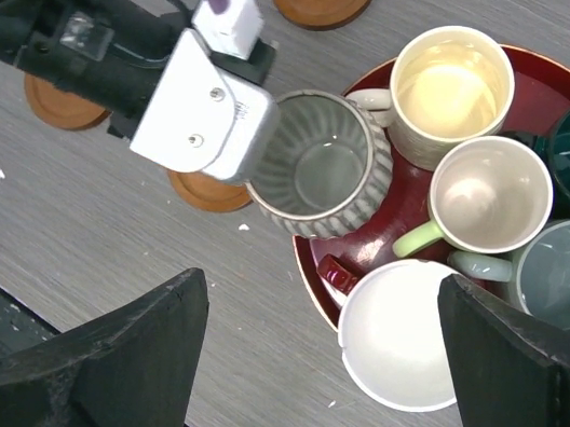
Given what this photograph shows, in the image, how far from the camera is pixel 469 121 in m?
0.406

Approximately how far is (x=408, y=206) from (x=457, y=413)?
190 millimetres

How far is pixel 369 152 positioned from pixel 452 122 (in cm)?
16.8

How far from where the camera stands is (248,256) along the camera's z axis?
17.95 inches

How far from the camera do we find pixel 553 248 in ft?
1.265

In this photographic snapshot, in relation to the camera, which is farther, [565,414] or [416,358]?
[416,358]

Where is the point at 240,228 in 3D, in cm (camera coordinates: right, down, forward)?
(-4.2, 1.4, 46.1)

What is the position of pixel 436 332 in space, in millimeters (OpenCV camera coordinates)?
(118, 93, 350)

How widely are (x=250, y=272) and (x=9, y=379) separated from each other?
0.387m

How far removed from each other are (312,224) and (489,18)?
28.4cm

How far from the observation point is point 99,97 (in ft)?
0.808

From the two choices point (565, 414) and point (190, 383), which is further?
point (190, 383)

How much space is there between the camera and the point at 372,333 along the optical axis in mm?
348

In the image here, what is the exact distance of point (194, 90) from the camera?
0.189 m

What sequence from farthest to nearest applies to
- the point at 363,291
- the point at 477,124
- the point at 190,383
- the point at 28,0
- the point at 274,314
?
the point at 274,314 → the point at 477,124 → the point at 363,291 → the point at 28,0 → the point at 190,383

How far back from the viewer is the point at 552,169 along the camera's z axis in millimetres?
313

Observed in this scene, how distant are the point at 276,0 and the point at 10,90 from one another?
0.309 meters

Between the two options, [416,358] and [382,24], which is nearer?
[416,358]

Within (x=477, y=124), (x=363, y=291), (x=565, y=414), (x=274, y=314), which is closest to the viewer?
(x=565, y=414)

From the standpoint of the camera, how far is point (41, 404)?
0.068m

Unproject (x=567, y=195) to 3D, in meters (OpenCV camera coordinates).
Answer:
(0.199, -0.013, 0.309)

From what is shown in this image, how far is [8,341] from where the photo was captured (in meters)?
0.509

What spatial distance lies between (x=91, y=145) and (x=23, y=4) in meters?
0.312
